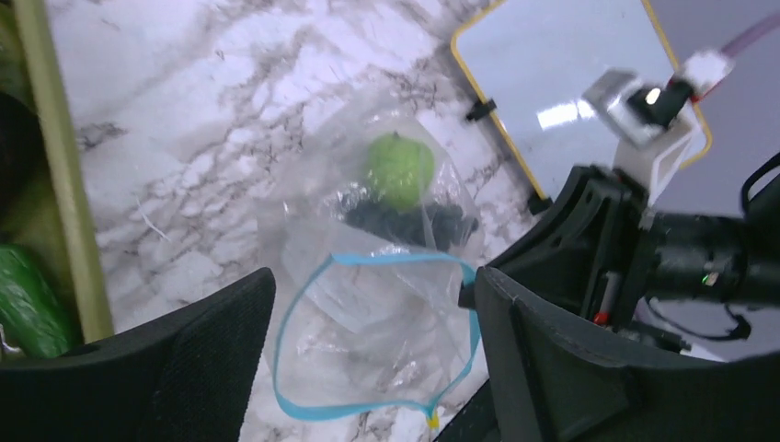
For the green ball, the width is 2.5 inches.
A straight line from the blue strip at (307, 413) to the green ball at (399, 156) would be 9.3 inches long.
